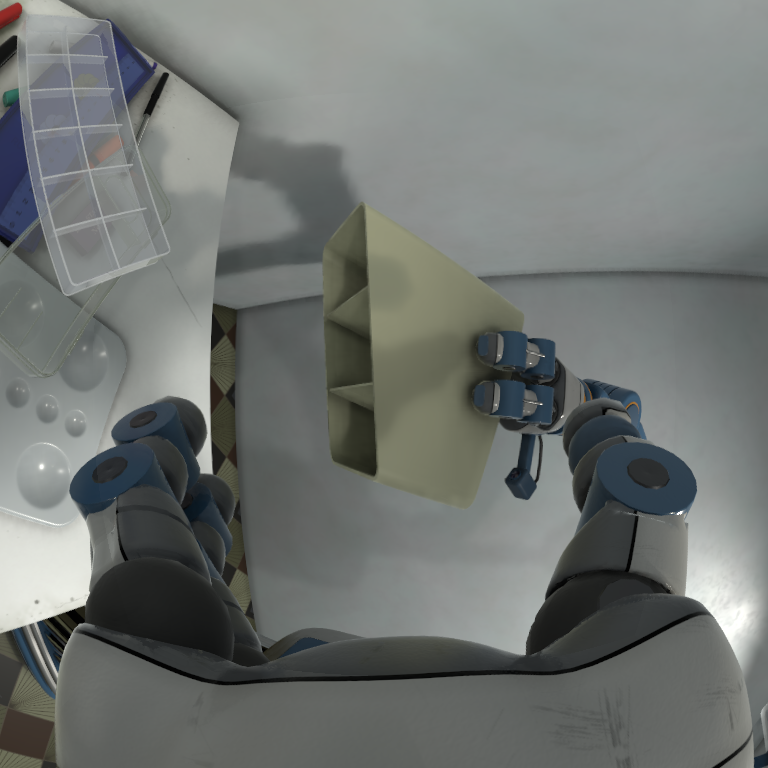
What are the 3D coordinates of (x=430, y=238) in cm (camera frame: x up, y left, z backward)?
(33.1, -10.6, -79.8)

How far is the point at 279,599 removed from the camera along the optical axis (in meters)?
1.32

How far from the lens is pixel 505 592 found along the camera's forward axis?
1008 mm

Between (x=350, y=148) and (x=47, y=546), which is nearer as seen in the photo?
(x=47, y=546)

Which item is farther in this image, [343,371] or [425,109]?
[425,109]

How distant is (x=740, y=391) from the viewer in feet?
2.48

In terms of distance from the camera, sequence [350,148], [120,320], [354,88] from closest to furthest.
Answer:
[120,320] < [354,88] < [350,148]

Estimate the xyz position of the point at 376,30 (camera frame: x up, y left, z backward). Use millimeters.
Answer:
(348, 7, -247)

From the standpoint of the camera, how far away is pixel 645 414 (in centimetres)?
88.2

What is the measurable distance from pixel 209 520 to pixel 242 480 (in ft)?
4.68

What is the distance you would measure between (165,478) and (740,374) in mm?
1324

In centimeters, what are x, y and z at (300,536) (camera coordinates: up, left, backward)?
(-56.8, 31.1, -128.0)

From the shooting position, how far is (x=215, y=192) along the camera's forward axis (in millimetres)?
348

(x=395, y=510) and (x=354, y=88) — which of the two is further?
(x=395, y=510)

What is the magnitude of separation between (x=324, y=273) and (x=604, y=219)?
2.180ft

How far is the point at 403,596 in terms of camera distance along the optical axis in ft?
3.71

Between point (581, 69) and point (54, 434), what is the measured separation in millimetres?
598

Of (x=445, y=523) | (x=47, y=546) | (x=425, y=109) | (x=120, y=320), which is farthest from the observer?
(x=445, y=523)

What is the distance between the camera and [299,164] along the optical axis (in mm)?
494

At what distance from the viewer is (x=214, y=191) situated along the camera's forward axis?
0.35m

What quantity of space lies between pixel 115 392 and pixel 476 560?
1096 millimetres

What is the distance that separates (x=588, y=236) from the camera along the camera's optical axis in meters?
0.72

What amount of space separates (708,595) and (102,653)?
57.97 inches
